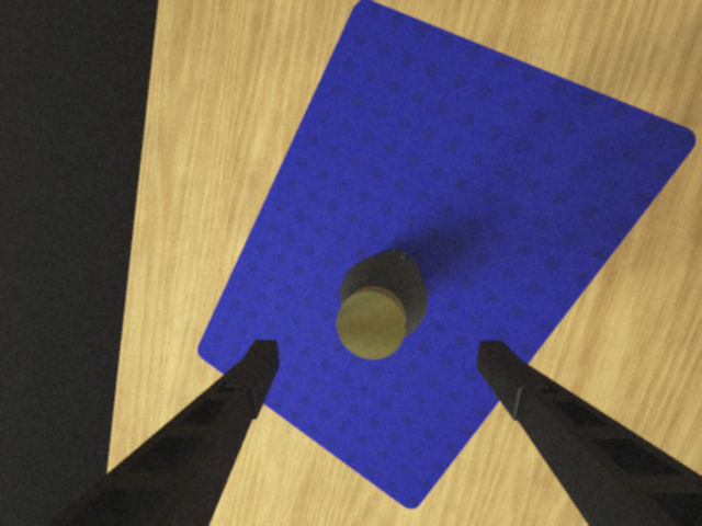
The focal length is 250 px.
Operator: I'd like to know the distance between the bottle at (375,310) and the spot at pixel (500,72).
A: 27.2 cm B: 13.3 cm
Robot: A: 27.2 cm
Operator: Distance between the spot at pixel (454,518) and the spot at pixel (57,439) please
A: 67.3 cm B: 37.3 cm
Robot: A: 67.3 cm
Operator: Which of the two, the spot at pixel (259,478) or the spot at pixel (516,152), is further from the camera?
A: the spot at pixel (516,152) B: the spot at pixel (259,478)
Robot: B: the spot at pixel (259,478)
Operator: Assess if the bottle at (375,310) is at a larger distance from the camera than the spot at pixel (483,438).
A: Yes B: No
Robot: B: No
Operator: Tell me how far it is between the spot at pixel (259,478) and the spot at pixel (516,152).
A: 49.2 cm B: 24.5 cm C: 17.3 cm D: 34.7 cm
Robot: A: 49.2 cm
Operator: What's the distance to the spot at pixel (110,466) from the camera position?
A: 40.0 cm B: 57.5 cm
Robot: A: 40.0 cm
